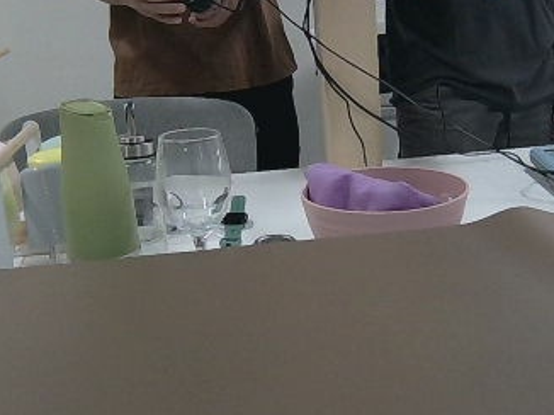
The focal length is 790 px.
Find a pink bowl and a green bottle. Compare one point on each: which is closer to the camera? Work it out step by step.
Pink bowl: at (328, 221), depth: about 85.6 cm
Green bottle: at (97, 201), depth: about 75.0 cm
Compare the depths: 75.0 < 85.6
Closer to the camera: green bottle
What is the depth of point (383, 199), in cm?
87.7
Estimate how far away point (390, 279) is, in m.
0.64
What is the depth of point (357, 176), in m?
0.94
